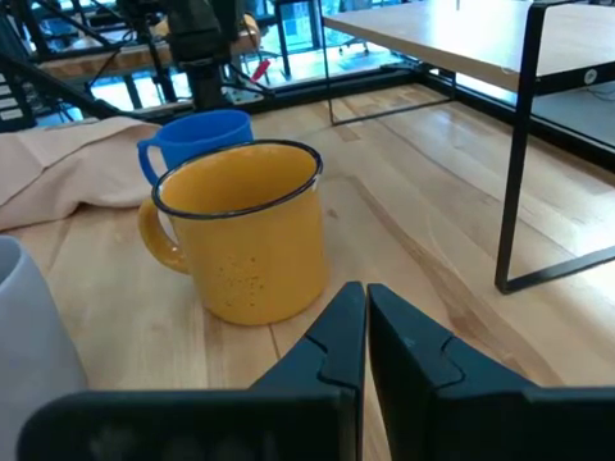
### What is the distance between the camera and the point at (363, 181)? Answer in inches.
18.4 in

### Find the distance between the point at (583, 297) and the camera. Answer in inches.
10.8 in

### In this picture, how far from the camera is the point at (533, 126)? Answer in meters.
0.508 m

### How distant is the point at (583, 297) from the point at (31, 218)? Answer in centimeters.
52.3 cm

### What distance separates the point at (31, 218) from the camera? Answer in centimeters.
46.0 cm

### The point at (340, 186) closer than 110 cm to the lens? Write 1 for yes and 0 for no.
1

